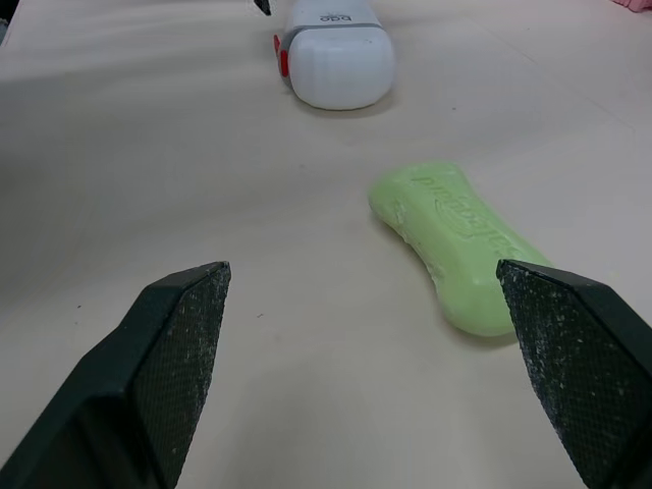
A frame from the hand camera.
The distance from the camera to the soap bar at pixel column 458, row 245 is fifteen centimetres.
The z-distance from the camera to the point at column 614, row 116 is twenty-six centimetres.
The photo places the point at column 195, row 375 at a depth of eight centimetres.
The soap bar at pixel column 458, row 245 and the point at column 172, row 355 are eleven centimetres apart.
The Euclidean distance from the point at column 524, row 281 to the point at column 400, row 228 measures eight centimetres.
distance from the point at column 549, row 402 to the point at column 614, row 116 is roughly twenty-six centimetres
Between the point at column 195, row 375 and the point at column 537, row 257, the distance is thirteen centimetres.
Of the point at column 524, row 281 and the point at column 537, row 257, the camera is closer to the point at column 524, row 281.
